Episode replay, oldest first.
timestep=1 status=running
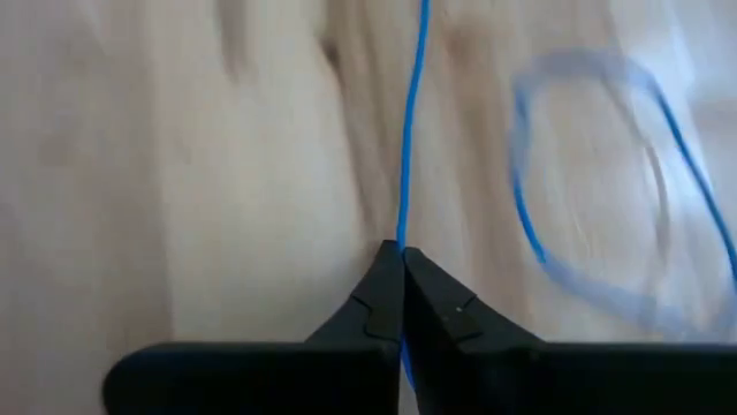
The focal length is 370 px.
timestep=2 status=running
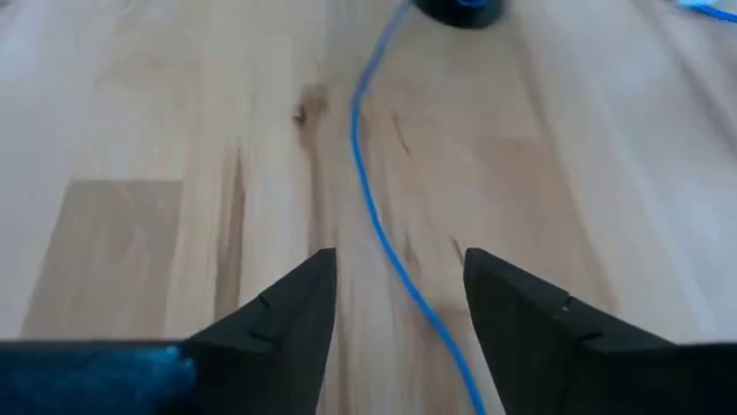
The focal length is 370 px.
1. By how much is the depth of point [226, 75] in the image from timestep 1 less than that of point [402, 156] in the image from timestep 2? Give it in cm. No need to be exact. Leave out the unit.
7
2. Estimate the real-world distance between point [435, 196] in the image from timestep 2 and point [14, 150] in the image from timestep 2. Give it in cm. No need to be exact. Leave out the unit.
18
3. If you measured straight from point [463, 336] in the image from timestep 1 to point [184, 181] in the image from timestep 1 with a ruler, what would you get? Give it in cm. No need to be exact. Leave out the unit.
8
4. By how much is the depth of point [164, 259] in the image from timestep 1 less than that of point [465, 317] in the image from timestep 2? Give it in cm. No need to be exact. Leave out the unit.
5
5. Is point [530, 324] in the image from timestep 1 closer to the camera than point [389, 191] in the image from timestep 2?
yes
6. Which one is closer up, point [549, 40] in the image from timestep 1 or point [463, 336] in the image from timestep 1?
point [463, 336] in the image from timestep 1
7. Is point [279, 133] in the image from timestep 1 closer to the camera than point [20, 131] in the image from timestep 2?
yes
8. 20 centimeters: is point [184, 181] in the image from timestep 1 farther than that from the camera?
no
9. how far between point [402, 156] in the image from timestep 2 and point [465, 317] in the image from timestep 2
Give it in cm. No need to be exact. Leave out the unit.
8
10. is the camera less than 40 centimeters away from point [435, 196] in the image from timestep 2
yes
